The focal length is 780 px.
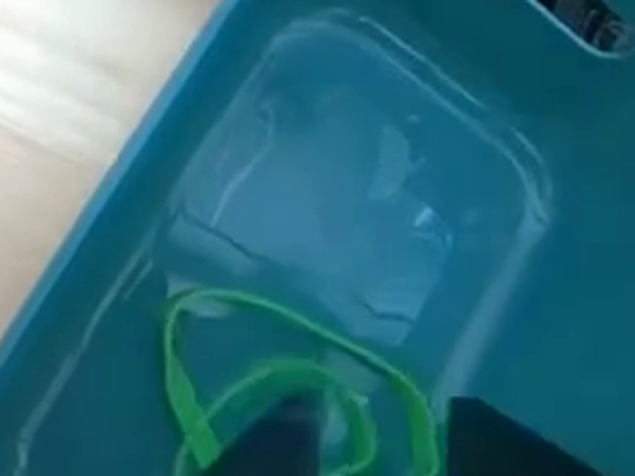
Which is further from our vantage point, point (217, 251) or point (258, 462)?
point (217, 251)

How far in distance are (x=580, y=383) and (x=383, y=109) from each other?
7.2 centimetres

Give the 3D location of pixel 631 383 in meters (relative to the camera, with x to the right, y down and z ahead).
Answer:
(0.059, 0.027, 0.145)

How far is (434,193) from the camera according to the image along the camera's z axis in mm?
179

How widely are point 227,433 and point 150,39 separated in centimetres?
8.4

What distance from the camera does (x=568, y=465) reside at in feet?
0.272

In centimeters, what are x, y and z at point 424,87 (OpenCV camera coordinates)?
(2.4, -3.3, 17.8)

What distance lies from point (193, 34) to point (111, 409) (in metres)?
0.080

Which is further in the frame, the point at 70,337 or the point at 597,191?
the point at 597,191

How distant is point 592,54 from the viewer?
0.509 feet

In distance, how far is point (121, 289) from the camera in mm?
158

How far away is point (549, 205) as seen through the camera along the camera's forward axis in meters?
0.183

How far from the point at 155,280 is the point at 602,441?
0.093 m

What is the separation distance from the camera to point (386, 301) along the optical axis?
0.573ft

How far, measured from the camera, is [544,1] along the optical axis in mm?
153

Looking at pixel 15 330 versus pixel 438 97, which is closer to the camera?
pixel 15 330

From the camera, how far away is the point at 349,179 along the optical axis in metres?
0.174
